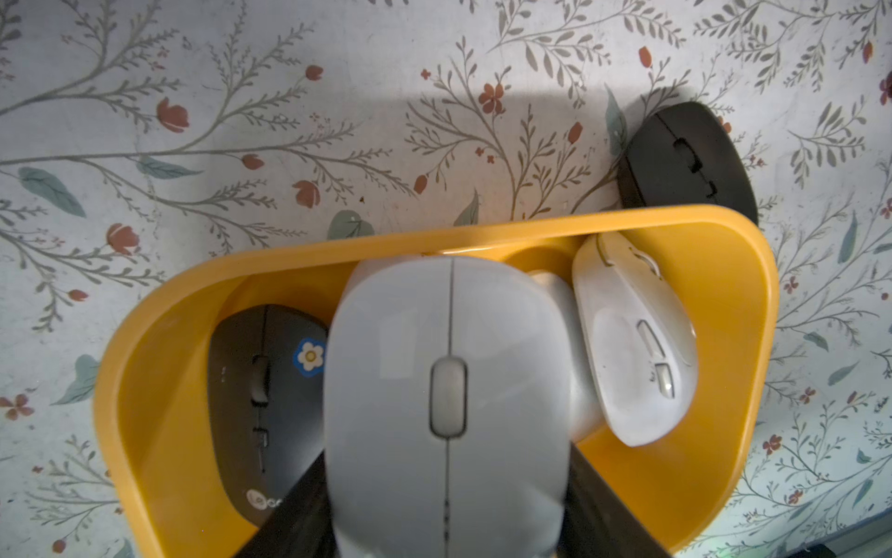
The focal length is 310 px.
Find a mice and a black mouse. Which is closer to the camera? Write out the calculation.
Mice: at (639, 334), depth ≈ 12.3 cm
Black mouse: at (679, 163), depth ≈ 15.3 cm
Depths: 12.3 < 15.3
Answer: mice
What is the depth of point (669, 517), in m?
0.153
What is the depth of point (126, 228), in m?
0.130
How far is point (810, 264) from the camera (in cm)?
21.6
